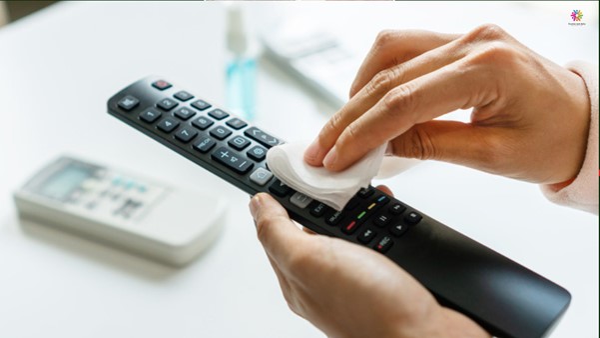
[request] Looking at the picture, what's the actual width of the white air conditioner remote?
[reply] 4.9 cm
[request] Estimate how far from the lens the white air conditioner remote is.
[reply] 67.8 cm
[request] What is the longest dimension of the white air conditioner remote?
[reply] 13.5 cm
